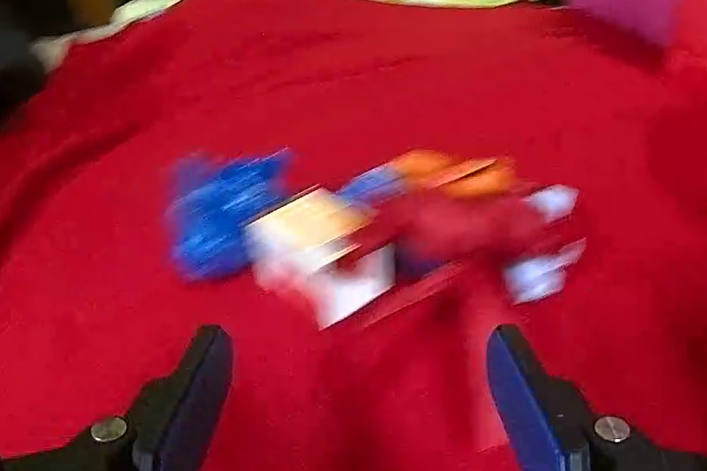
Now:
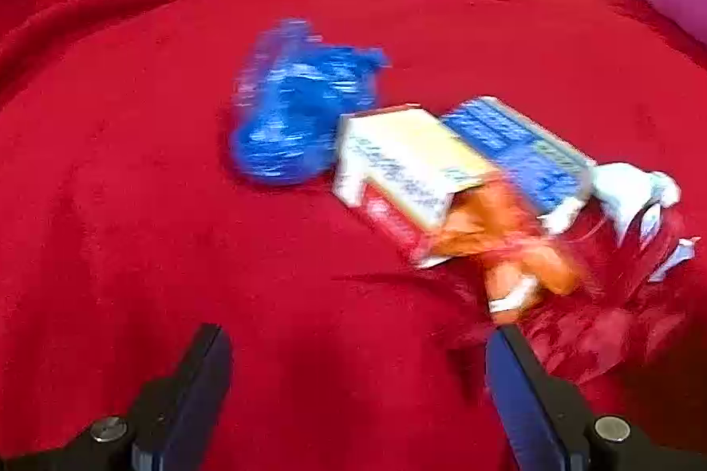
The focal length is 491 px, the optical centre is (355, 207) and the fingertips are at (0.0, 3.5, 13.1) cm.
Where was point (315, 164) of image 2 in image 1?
[236, 260]
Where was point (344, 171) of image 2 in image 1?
[258, 261]
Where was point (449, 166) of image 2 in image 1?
[331, 240]
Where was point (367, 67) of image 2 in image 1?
[264, 172]
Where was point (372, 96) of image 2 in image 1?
[271, 196]
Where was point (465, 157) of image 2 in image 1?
[344, 228]
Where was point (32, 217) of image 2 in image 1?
[43, 331]
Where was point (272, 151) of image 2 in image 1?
[199, 257]
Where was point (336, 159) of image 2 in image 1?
[255, 251]
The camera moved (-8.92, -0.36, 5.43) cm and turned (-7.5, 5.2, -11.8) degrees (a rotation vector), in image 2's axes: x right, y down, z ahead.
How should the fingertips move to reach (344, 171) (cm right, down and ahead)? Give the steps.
Match in image 1: (258, 261)
Lens distortion: small
Corrected for the turn = (258, 261) rotated by (7.5, -5.2, 11.8) degrees = (209, 171)
Shift in x = 209 − 344 = -135 px
Pixels from centre = 209 − 355 = -146 px
Depth = (focal length × move right − pixels from centre × move ahead) ÷ shift = (491 × (-8.92) − (-146) × 5.43) ÷ (-135) = (-4379.72 − (-792.78)) ÷ (-135) = -3586.94 ÷ (-135) = 26.6 cm
Right of the camera = (x − centre x) × depth ÷ focal length = (344 − 355) × 26.6 ÷ 491 = -0.6 cm
Down from the camera = (y − centre y) × depth ÷ focal length = (171 − 207) × 26.6 ÷ 491 = -2.0 cm
From the fingertips = (right, down, depth) − fingertips = (-0.6, -2.0, 26.6) − (0.0, 3.5, 13.1) = (-0.6, -5.5, 13.5) cm
If I closed now, would that point be between the fingertips? no
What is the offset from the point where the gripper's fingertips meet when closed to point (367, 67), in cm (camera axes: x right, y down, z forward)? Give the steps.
Match in image 1: (264, 172)
Lens distortion: small
Corrected for the turn = (264, 172) rotated by (7.5, -5.2, 11.8) degrees = (231, 82)
Shift in x = 231 − 367 = -136 px
Pixels from centre = 231 − 355 = -124 px
Depth = (focal length × move right − pixels from centre × move ahead) ÷ shift = (491 × (-8.92) − (-124) × 5.43) ÷ (-136) = (-4379.72 − (-673.32)) ÷ (-136) = -3706.4 ÷ (-136) = 27.3 cm
Right of the camera ≈ 0.7 cm
Down from the camera ≈ -8.0 cm
From the fingertips = (right, down, depth) − fingertips = (0.7, -8.0, 27.3) − (0.0, 3.5, 13.1) = (0.7, -11.5, 14.2) cm
If I closed now, would that point be between the fingertips? no
